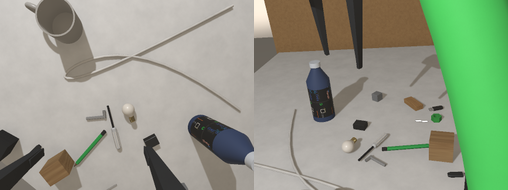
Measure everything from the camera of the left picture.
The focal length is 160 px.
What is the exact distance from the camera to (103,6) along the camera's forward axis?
1.190 ft

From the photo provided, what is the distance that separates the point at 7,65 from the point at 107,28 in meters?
0.25

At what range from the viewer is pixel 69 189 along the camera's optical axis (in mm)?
421

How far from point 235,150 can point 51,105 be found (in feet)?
1.29

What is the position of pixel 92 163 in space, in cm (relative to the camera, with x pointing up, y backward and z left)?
(-18.2, -41.7, 9.1)

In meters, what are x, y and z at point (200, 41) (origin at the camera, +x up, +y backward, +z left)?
(0.131, -0.397, -0.179)

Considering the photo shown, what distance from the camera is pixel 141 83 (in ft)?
1.30

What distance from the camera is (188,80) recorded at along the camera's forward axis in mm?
408

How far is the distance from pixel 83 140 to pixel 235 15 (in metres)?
0.49

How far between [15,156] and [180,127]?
434 mm

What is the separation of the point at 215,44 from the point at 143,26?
0.606 ft

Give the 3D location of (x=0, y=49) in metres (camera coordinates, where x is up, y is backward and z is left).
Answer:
(0.106, -0.354, 0.292)

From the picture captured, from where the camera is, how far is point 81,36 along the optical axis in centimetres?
36.8

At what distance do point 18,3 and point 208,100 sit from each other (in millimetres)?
510

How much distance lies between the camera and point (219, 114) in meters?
0.43

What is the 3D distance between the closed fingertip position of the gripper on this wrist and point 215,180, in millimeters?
463

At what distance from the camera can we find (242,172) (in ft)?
1.52

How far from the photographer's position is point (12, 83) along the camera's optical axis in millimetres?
368

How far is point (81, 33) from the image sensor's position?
360mm
